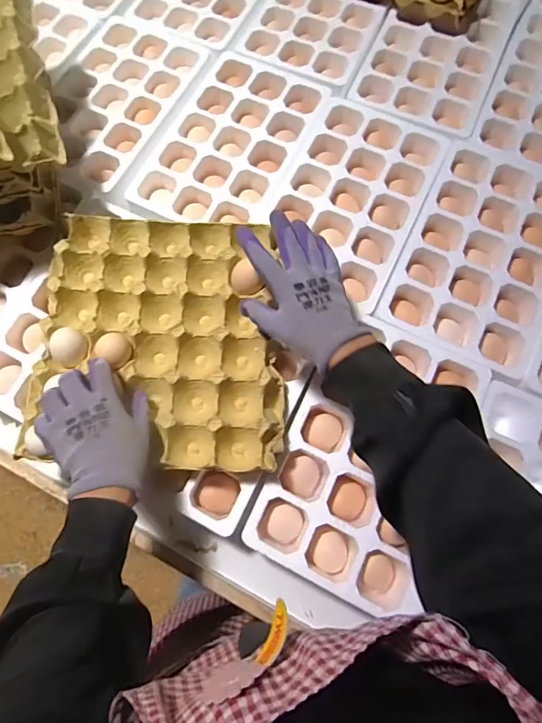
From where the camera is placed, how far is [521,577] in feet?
1.001

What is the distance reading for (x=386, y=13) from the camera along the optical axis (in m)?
0.704

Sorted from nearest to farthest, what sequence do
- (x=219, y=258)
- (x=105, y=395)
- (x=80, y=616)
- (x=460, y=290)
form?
(x=80, y=616), (x=105, y=395), (x=219, y=258), (x=460, y=290)

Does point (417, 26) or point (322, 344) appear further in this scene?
point (417, 26)

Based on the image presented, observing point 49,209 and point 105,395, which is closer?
point 105,395

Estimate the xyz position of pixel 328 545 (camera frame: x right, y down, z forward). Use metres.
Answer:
(0.062, 0.201, 0.499)

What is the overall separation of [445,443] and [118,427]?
0.280 metres

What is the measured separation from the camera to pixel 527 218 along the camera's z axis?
1.998 feet

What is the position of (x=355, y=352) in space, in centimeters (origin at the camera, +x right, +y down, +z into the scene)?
(7.2, -0.8, 38.5)

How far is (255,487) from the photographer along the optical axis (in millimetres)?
486

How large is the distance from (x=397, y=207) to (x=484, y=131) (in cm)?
19.9

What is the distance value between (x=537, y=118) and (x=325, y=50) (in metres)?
0.342

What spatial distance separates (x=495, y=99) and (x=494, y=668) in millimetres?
729

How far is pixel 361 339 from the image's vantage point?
398 mm

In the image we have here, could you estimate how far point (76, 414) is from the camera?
40.5 centimetres

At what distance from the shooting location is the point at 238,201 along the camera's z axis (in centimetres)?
58.4

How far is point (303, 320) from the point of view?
40.5 cm

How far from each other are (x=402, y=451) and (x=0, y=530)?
1350 mm

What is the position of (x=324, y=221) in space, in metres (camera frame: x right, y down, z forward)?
(0.073, -0.196, 0.608)

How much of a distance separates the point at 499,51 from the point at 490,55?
0.045 ft

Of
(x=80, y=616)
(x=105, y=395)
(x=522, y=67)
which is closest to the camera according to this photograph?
(x=80, y=616)

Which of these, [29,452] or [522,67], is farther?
[522,67]

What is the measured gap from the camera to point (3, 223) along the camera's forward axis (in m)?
0.509
